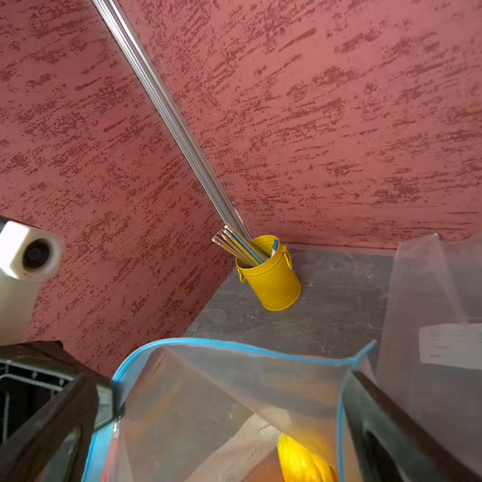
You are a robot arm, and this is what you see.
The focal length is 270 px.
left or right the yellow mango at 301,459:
right
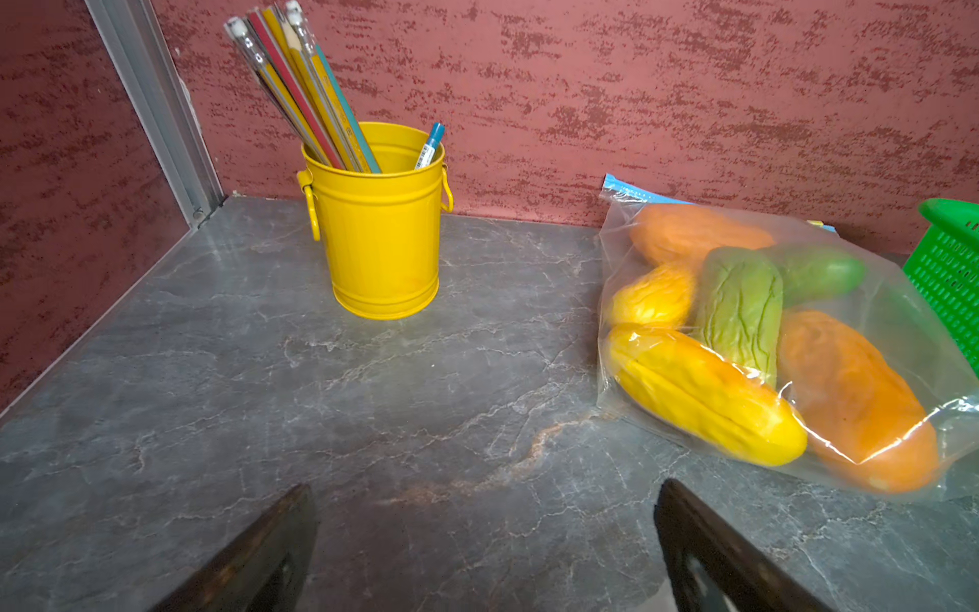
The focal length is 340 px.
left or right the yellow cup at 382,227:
left
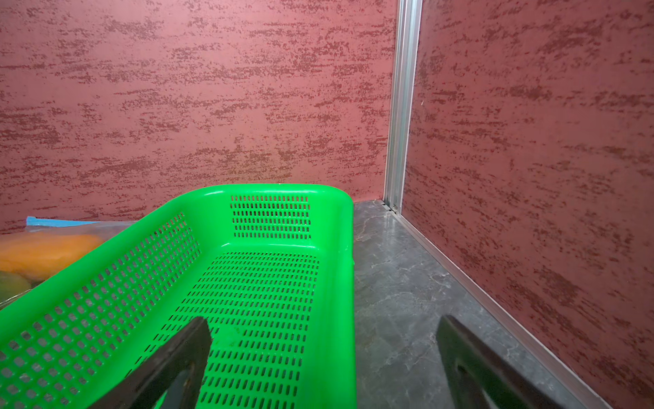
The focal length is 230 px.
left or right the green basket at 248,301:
left
